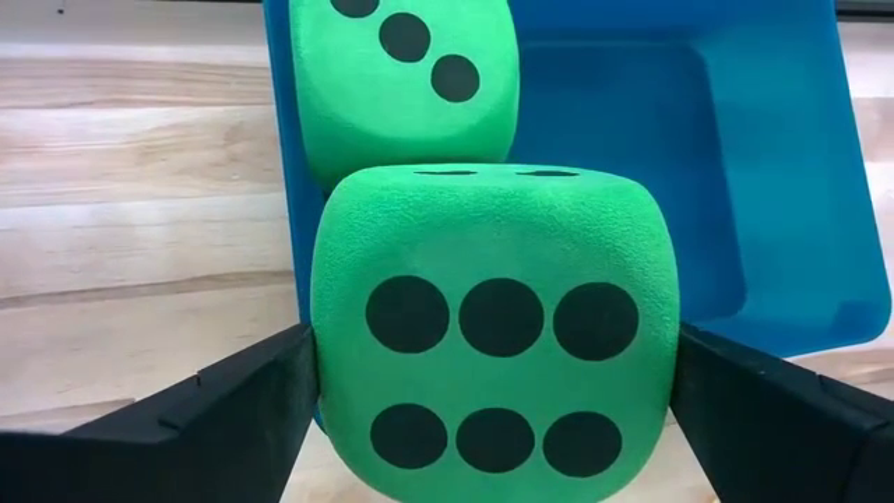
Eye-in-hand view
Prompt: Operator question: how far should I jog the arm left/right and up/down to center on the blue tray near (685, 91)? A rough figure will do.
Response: 126 millimetres to the right / 56 millimetres up

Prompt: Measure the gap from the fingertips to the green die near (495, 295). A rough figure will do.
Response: 22 millimetres

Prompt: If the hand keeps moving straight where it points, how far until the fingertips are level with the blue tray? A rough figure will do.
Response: 183 millimetres

